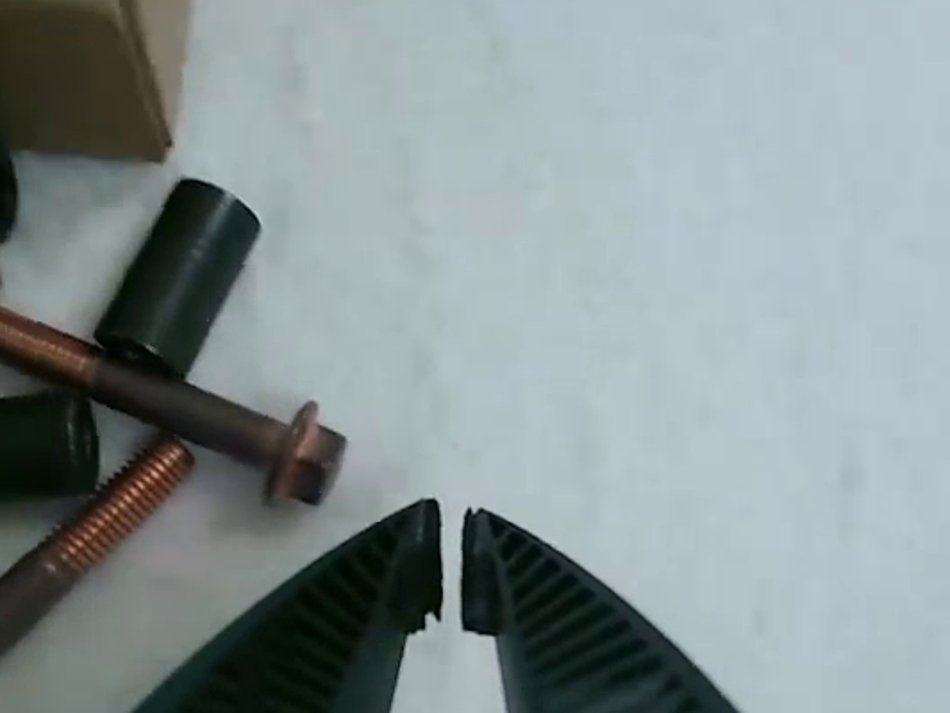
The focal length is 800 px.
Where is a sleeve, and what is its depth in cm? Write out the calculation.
Position in the image: (177, 274)
Edge pixels: (137, 360), (224, 192)
Apparent span = √((224 - 137)² + (360 - 192)²) = 189 px
True span ≈ 3.4 cm
Depth = focal length · true span / apparent span = 800 · 3.4 / 189 = 14.4 cm
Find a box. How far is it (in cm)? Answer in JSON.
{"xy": [38, 59], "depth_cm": 12.8}
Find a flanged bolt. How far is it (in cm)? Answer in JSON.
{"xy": [143, 392], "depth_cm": 13.9}
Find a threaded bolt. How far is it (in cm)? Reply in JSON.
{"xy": [38, 578], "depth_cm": 12.8}
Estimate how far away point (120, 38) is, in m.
0.125
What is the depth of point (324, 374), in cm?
16.0
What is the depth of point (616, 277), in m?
0.183
